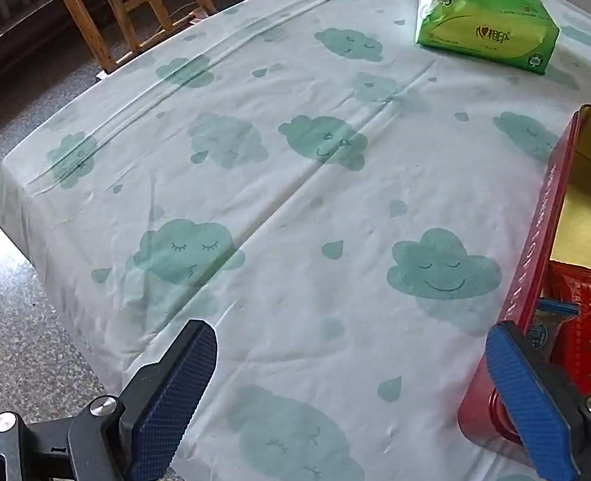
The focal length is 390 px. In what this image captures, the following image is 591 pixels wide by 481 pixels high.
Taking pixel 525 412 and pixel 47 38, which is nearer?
pixel 525 412

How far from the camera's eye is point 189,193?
0.811 feet

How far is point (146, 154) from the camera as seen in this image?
0.27 m

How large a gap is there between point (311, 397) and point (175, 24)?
1.08m

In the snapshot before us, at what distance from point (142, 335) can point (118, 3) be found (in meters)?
0.93

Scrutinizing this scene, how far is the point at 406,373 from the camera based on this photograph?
0.599ft

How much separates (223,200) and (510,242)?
181 millimetres

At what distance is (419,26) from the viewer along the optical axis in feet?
1.00

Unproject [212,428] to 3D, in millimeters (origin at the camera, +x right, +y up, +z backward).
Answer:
(-43, -93, -175)

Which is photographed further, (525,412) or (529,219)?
(529,219)

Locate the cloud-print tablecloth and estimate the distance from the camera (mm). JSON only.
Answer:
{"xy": [291, 183], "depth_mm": 246}

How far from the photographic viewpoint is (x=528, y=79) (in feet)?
0.97

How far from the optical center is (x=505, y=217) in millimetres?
223

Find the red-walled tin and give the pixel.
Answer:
(535, 246)

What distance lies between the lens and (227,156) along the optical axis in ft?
0.86

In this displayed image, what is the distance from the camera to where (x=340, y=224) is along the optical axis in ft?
0.75

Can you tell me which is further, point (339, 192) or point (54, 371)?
point (54, 371)

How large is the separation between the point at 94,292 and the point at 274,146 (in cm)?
15.3

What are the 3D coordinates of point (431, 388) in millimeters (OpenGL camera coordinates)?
(66, -75, -177)
